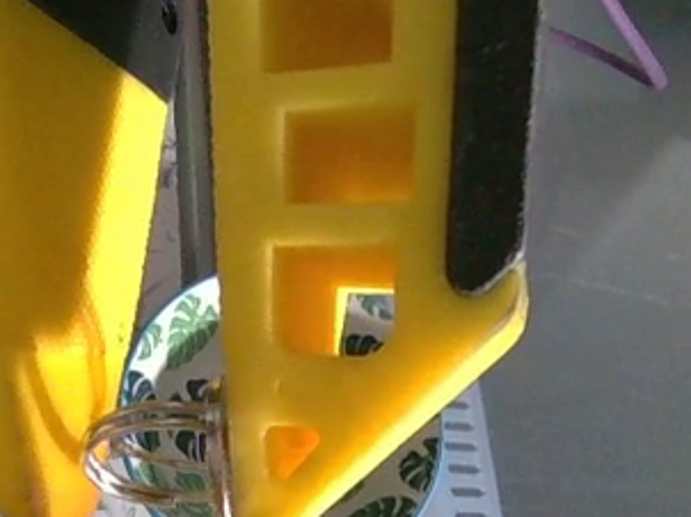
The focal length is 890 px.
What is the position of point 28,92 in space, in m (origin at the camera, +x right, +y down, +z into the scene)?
(-0.034, -0.018, 0.094)

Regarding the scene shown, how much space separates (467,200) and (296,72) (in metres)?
0.017

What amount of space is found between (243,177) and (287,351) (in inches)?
0.62

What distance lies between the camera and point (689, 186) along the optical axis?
0.618m

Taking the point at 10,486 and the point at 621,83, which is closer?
the point at 10,486

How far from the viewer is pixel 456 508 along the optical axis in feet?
1.339

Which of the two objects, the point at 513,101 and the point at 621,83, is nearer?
the point at 513,101

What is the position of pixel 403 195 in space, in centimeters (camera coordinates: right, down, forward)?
(0.5, -0.5, 8.2)

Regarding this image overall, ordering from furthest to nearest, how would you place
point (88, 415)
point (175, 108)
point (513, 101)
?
point (175, 108) → point (88, 415) → point (513, 101)

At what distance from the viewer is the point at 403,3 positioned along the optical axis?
0.236 ft

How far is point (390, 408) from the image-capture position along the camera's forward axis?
7.8 centimetres

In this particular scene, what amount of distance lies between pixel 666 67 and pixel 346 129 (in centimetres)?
64.1

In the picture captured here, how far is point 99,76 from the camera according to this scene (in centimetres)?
11.0

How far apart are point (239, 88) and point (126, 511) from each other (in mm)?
285

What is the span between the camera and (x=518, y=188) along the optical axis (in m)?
0.072

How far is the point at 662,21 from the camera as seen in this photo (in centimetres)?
69.2

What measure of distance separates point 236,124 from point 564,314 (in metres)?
0.447

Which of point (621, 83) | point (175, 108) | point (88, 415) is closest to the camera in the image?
point (88, 415)

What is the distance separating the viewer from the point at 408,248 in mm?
75

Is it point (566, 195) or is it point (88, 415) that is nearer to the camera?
point (88, 415)

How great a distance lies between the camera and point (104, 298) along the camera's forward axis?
0.108m

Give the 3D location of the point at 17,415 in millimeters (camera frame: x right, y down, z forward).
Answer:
(-34, 16, 87)
